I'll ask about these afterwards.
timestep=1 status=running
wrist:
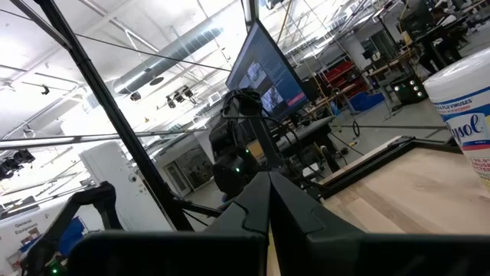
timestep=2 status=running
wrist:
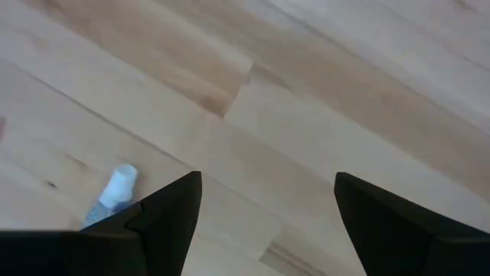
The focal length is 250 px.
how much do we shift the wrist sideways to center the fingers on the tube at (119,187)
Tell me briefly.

The TCP must translate sideways to align with the tube at (119,187), by 10.2cm left.

